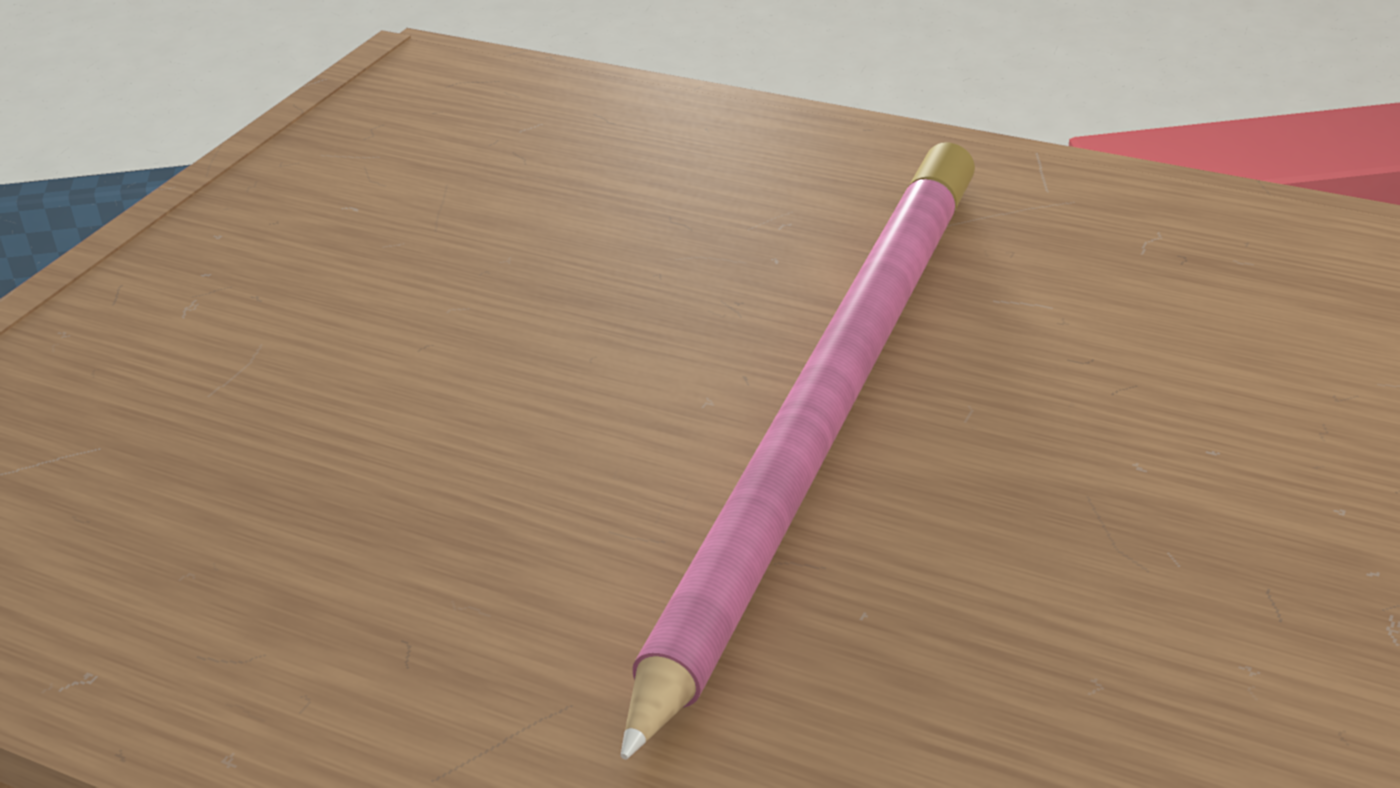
1. Depth reading at the point at (709, 626)?
a) 0.32 m
b) 0.52 m
c) 0.20 m
c)
2. Depth reading at the pen near (790, 454)?
a) 0.48 m
b) 0.22 m
b)
3. Depth reading at the point at (75, 366)?
a) 0.62 m
b) 0.40 m
c) 0.26 m
d) 0.95 m
c)
